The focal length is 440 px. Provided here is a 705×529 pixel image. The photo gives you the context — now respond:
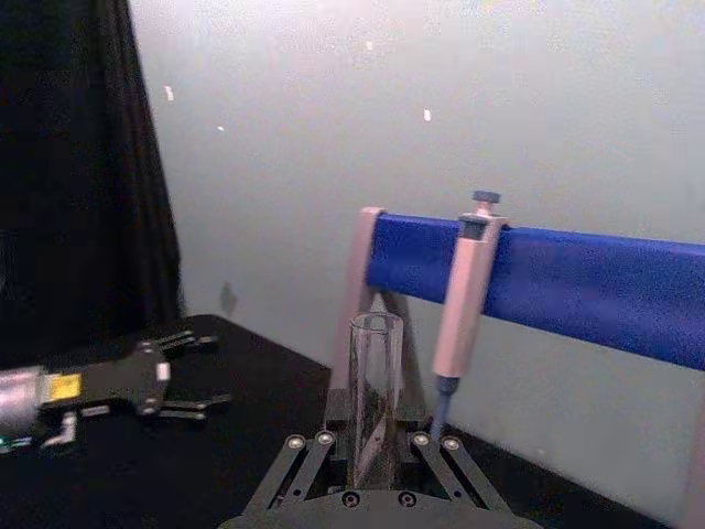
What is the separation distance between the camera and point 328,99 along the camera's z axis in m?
0.571

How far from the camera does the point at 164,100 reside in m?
0.892

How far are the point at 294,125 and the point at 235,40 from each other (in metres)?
0.192

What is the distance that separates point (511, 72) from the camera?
39.8 cm

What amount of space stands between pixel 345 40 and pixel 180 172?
0.528 metres

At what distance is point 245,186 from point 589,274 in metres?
0.605

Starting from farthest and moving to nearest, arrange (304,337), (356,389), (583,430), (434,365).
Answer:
1. (304,337)
2. (583,430)
3. (434,365)
4. (356,389)

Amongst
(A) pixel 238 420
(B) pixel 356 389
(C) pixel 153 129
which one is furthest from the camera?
(C) pixel 153 129

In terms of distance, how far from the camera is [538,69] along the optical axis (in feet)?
1.250

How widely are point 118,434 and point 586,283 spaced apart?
0.539 metres

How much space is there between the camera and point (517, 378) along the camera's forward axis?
0.459 m

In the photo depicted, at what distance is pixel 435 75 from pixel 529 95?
0.346 feet

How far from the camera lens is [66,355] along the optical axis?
77.1 centimetres

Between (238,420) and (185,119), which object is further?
(185,119)

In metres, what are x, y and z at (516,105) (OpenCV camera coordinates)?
(0.155, -0.149, 0.402)

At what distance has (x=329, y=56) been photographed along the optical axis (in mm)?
552

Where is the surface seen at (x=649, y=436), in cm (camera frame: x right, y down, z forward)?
(26.5, 15.2, 38.0)

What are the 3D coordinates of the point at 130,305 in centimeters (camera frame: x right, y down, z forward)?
(-51.6, 9.6, 101.5)

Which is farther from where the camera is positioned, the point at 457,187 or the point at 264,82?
the point at 264,82

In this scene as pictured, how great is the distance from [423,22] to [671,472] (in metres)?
0.483

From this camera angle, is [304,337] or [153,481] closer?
[153,481]

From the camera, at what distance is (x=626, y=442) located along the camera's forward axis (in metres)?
0.394

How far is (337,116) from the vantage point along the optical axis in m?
0.566
